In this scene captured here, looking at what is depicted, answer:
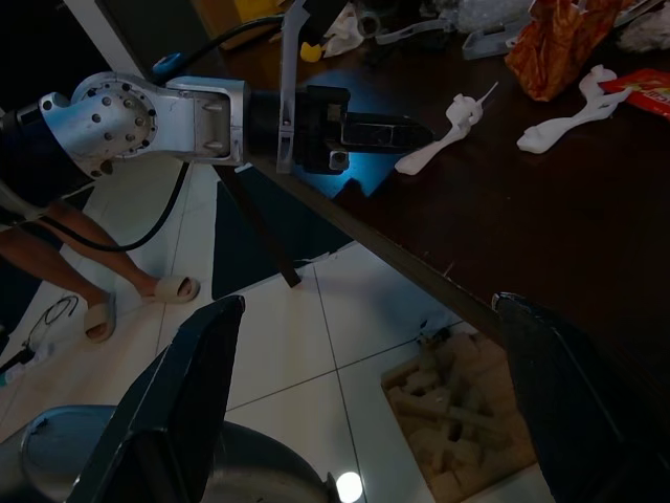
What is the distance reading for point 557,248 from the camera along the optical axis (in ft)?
0.683

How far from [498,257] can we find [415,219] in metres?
0.063

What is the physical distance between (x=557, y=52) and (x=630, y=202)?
0.137 meters

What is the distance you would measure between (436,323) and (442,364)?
13.2 cm

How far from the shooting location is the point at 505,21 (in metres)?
0.433

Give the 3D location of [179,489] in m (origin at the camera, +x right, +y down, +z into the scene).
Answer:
(-0.026, 0.041, 0.068)

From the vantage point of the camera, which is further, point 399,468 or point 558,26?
point 399,468

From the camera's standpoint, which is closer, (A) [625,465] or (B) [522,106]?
(A) [625,465]

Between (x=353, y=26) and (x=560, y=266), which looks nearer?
(x=560, y=266)

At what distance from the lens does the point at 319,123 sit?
28.3 cm

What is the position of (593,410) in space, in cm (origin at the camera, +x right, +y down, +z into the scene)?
(4.2, 2.7, 6.7)

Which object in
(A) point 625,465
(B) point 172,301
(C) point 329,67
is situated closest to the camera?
(A) point 625,465

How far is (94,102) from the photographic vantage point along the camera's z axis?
257 millimetres

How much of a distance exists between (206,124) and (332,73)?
0.312 meters

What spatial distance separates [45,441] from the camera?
0.337 m

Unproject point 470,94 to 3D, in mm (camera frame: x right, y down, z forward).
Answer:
(119, -132, 368)

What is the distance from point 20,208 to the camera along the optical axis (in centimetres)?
26.8

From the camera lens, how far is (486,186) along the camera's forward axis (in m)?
0.265

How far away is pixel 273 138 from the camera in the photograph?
0.286 meters

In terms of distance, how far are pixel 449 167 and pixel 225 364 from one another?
241 millimetres

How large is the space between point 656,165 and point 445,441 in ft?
2.444

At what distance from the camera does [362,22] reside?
0.566 meters

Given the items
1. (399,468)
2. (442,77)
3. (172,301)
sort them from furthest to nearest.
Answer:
(172,301), (399,468), (442,77)
